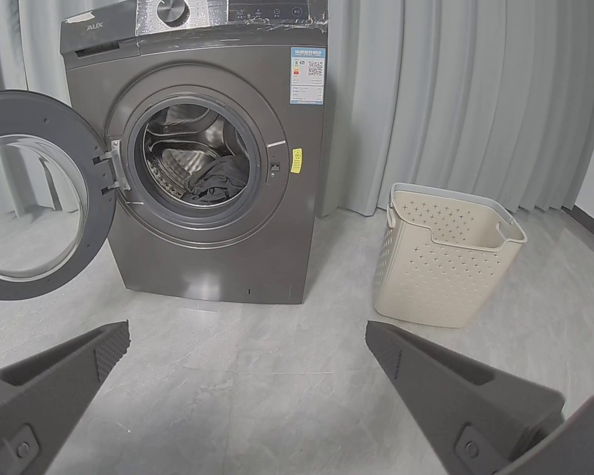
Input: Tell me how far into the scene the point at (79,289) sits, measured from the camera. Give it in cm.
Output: 71.8 centimeters.
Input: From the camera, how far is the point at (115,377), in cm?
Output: 52.7 centimeters.
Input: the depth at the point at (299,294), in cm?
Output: 77.7 centimeters.
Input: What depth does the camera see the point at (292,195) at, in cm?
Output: 58.1 centimeters.
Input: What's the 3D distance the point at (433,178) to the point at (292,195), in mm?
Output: 983 millimeters.
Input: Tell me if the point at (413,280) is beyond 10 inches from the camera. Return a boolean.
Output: True
